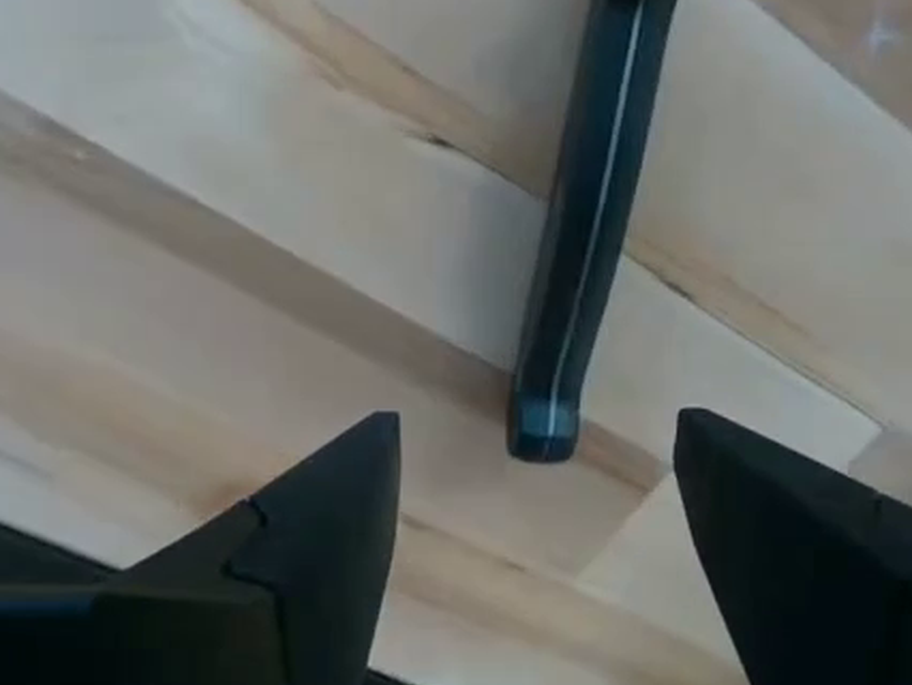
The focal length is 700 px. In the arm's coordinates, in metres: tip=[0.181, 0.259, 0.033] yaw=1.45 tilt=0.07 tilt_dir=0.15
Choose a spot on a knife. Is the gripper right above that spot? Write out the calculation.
Knife: pixel (589, 208)
Going straight down, the gripper lands at: (537, 347)
Gap right in the picture ≈ 0.009 m
Gap up in the picture ≈ 0.027 m
Picture right, in the arm's axes = (cos(yaw), sin(yaw)) = (cos(1.45), sin(1.45)) = (0.121, 0.993)
Picture up, in the arm's axes = (-sin(yaw), cos(yaw)) = (-0.993, 0.121)
Move = gap right × picture right + gap up × picture up = 0.009 × (0.121, 0.993) + 0.027 × (-0.993, 0.121) = (-0.026, 0.012) m
Target = tip + move = (0.181, 0.259) + (-0.026, 0.012) = (0.155, 0.271) m
Distance to move = √((-0.026)² + 0.012²) = 0.029 m
Lined up (within 0.02 m)? 0.029 ≥ 0.02, so no
